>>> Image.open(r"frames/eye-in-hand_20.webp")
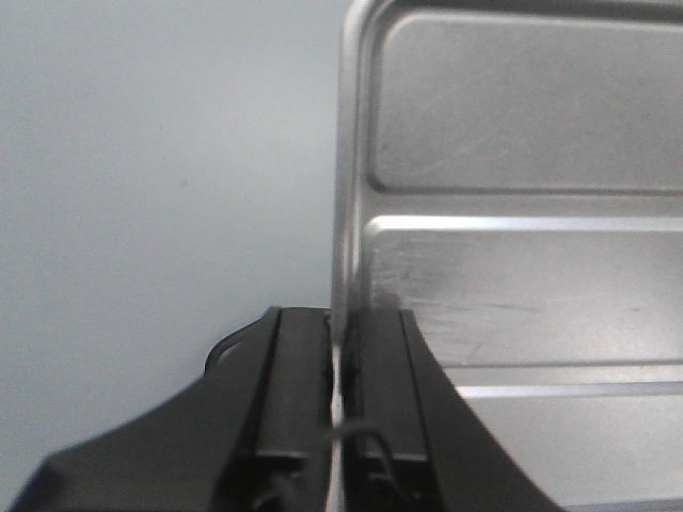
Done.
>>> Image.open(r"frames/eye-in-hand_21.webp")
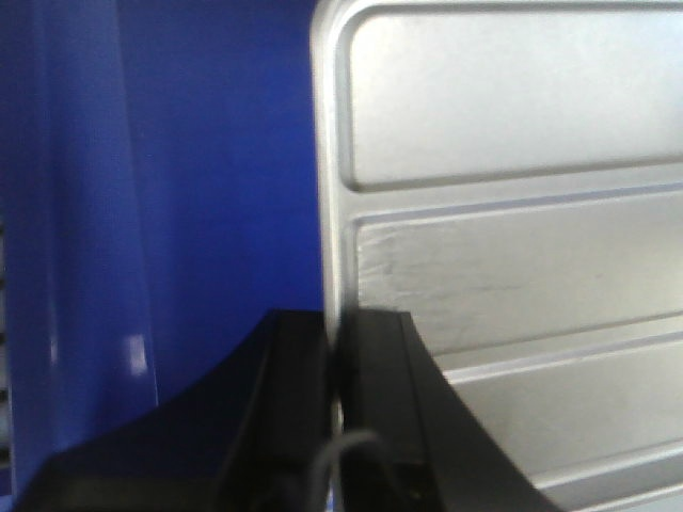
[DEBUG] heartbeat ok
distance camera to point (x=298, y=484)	2.9 inches.
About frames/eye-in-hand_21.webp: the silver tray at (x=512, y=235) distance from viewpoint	5.4 inches.
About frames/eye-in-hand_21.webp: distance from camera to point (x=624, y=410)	6.2 inches.
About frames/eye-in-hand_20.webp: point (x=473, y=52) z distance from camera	4.6 inches.
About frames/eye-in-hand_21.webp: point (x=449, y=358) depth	5.4 inches.
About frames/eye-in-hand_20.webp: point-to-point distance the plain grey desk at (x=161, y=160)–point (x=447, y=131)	35.1 inches.
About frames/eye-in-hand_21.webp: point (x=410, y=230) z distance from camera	5.0 inches.
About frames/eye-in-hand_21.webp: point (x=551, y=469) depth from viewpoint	6.0 inches.
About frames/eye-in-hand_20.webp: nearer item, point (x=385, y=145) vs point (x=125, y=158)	Point (x=385, y=145).
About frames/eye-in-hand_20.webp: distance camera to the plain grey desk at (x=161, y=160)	37.2 inches.
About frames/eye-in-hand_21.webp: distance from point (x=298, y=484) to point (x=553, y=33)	4.5 inches.
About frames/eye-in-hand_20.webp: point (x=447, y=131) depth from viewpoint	4.8 inches.
